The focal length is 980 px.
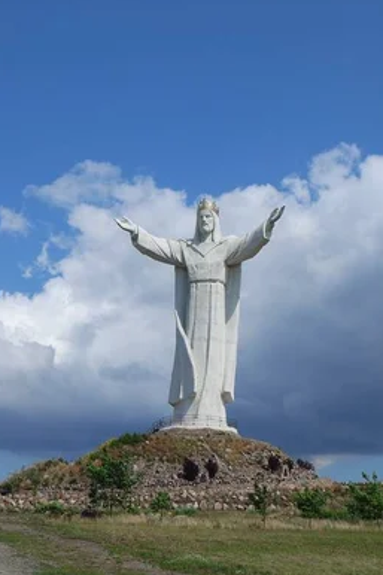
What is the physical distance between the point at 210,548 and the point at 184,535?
414 centimetres

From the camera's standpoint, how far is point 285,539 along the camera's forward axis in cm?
2786

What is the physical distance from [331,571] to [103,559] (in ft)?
15.7

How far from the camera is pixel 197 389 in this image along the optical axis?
5355 centimetres

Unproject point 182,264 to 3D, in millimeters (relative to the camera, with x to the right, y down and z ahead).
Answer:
(-501, -1292, 54909)

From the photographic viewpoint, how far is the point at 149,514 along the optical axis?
119 feet

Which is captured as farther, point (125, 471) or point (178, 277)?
point (178, 277)

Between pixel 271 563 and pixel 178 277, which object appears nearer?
pixel 271 563

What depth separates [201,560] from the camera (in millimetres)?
20094

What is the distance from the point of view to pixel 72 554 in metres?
21.5

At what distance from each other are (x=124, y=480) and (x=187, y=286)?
18021mm

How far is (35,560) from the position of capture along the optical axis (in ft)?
65.2

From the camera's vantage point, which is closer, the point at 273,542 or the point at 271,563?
the point at 271,563

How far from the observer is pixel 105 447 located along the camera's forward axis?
53317mm

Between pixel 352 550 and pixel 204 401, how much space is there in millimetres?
28180

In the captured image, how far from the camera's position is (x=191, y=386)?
175 ft

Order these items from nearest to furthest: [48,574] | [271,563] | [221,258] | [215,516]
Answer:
[48,574], [271,563], [215,516], [221,258]

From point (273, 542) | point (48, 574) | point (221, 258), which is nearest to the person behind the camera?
point (48, 574)

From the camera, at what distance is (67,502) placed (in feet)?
140

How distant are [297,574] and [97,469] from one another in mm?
21547

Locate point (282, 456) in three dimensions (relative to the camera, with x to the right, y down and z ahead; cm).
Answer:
(499, 928, 5358)

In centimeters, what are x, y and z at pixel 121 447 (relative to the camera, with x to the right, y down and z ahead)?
(-373, 853, 5209)

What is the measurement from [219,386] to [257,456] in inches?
179
